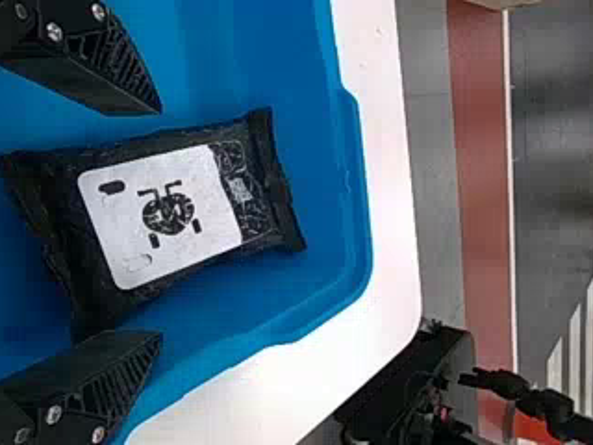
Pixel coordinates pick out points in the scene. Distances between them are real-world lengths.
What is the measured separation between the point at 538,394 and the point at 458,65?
5.622ft

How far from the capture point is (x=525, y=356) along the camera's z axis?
3.420 meters

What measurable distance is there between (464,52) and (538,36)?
1.450 metres

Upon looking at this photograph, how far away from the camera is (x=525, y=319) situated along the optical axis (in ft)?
11.011

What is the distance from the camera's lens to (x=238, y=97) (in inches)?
10.39

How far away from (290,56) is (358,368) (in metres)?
0.275

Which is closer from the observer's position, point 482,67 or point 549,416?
point 549,416

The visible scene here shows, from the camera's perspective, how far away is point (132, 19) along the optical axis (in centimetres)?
23.2

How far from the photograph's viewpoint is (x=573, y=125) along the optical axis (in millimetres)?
4197

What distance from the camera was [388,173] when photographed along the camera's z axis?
0.390 meters

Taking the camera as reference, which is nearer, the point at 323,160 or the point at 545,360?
the point at 323,160

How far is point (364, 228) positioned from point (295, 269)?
49 millimetres

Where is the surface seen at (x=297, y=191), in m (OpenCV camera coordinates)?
(0.001, -0.019, 0.257)

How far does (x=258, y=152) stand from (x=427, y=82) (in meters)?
1.903

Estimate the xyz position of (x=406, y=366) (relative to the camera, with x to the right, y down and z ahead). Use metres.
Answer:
(0.413, 0.537, 1.490)

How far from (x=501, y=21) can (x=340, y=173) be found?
303.4 cm

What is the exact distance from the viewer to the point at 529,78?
3047 millimetres

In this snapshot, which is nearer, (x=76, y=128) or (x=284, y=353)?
(x=76, y=128)

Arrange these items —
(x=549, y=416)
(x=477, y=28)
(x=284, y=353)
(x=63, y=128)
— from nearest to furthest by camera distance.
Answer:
(x=63, y=128) < (x=284, y=353) < (x=549, y=416) < (x=477, y=28)

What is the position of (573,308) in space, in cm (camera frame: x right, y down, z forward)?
(324.2, 101.0, 459.0)

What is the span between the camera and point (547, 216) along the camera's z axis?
3646mm

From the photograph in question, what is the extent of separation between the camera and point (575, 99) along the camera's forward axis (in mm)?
4175

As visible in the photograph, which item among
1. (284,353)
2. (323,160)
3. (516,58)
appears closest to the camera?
(323,160)
